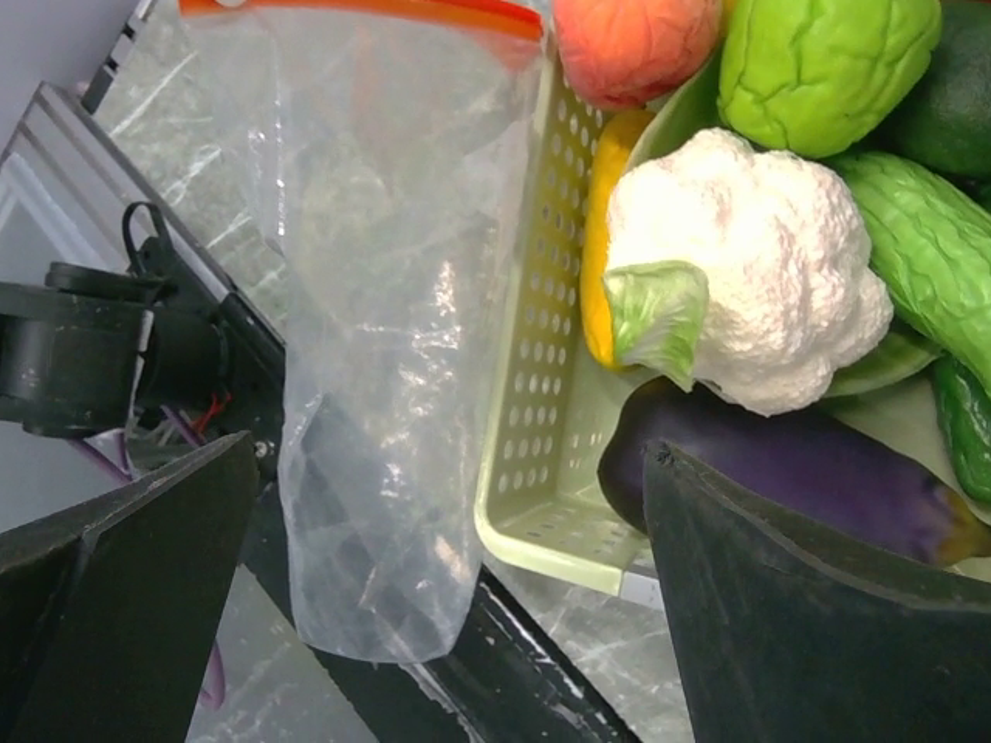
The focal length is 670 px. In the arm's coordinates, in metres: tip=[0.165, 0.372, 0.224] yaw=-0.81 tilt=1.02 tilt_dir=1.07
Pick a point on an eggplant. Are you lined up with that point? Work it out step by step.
Eggplant: pixel (792, 466)
Going straight down, the gripper lands at: (615, 438)
Error right in the picture ~ 0.066 m
Error up in the picture ~ -0.010 m
Picture right, in the arm's axes = (cos(yaw), sin(yaw)) = (cos(-0.81), sin(-0.81)) = (0.689, -0.724)
Picture up, in the arm's axes = (-sin(yaw), cos(yaw)) = (0.724, 0.689)
Move = error right * picture right + error up * picture up = 0.066 * (0.689, -0.724) + (-0.010) * (0.724, 0.689) = (0.038, -0.055) m
Target = tip + move = (0.165, 0.372) + (0.038, -0.055) = (0.203, 0.317) m
Length of the move = sqrt(0.038**2 + (-0.055)**2) = 0.067 m
Lined up (within 0.02 m)? 0.067 >= 0.02, so no
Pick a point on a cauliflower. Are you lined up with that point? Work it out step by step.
Cauliflower: pixel (747, 263)
Going straight down, the gripper lands at: (615, 438)
Error right in the picture ~ 0.057 m
Error up in the picture ~ 0.056 m
Picture right, in the arm's axes = (cos(yaw), sin(yaw)) = (cos(-0.81), sin(-0.81)) = (0.689, -0.724)
Picture up, in the arm's axes = (-sin(yaw), cos(yaw)) = (0.724, 0.689)
Move = error right * picture right + error up * picture up = 0.057 * (0.689, -0.724) + 0.056 * (0.724, 0.689) = (0.080, -0.003) m
Target = tip + move = (0.165, 0.372) + (0.080, -0.003) = (0.245, 0.369) m
Length of the move = sqrt(0.080**2 + (-0.003)**2) = 0.080 m
Lined up (within 0.02 m)? 0.080 >= 0.02, so no
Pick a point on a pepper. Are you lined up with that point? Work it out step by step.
Pepper: pixel (824, 62)
Going straight down, the gripper lands at: (615, 438)
Error right in the picture ~ 0.082 m
Error up in the picture ~ 0.124 m
Picture right, in the arm's axes = (cos(yaw), sin(yaw)) = (cos(-0.81), sin(-0.81)) = (0.689, -0.724)
Picture up, in the arm's axes = (-sin(yaw), cos(yaw)) = (0.724, 0.689)
Move = error right * picture right + error up * picture up = 0.082 * (0.689, -0.724) + 0.124 * (0.724, 0.689) = (0.146, 0.026) m
Target = tip + move = (0.165, 0.372) + (0.146, 0.026) = (0.311, 0.398) m
Length of the move = sqrt(0.146**2 + 0.026**2) = 0.148 m
Lined up (within 0.02 m)? 0.148 >= 0.02, so no
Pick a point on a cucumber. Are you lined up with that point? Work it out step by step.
Cucumber: pixel (946, 263)
Going straight down, the gripper lands at: (615, 438)
Error right in the picture ~ 0.117 m
Error up in the picture ~ 0.060 m
Picture right, in the arm's axes = (cos(yaw), sin(yaw)) = (cos(-0.81), sin(-0.81)) = (0.689, -0.724)
Picture up, in the arm's axes = (-sin(yaw), cos(yaw)) = (0.724, 0.689)
Move = error right * picture right + error up * picture up = 0.117 * (0.689, -0.724) + 0.060 * (0.724, 0.689) = (0.124, -0.043) m
Target = tip + move = (0.165, 0.372) + (0.124, -0.043) = (0.289, 0.329) m
Length of the move = sqrt(0.124**2 + (-0.043)**2) = 0.131 m
Lined up (within 0.02 m)? 0.131 >= 0.02, so no
